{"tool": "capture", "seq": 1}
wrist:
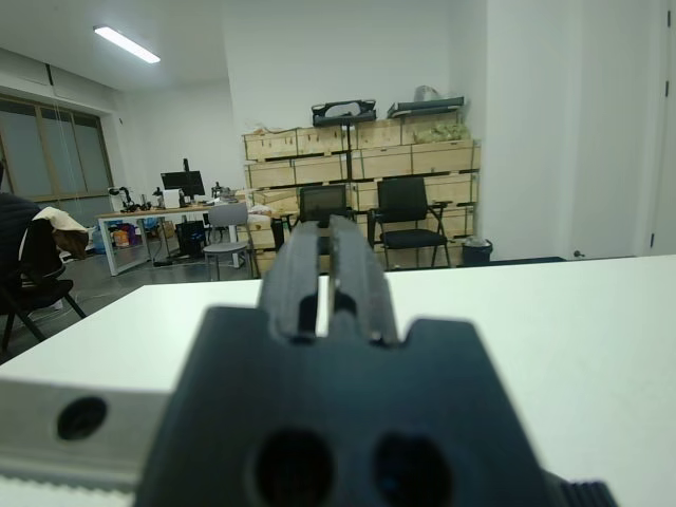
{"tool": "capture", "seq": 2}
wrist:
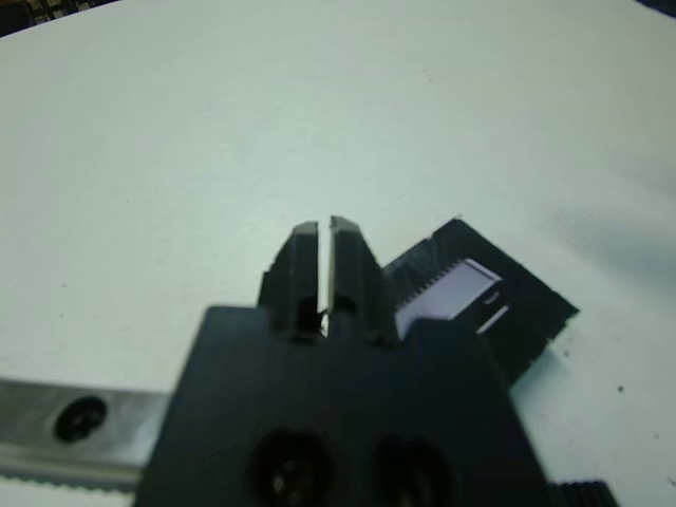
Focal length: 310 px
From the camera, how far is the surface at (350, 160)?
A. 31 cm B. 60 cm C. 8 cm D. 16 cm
D.
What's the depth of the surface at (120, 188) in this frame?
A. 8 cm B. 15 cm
B.
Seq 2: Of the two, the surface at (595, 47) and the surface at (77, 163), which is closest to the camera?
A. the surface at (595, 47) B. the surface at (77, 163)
B.
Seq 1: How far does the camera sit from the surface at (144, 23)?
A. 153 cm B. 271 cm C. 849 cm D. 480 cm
B.
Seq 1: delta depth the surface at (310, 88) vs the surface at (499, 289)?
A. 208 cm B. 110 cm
A.
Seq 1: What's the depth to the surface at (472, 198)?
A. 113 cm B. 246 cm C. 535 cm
B.
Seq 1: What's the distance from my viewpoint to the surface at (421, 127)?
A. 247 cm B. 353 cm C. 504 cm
A.
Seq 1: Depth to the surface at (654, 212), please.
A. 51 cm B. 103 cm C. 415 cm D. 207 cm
D.
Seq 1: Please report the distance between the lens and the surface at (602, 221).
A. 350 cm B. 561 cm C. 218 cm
C.
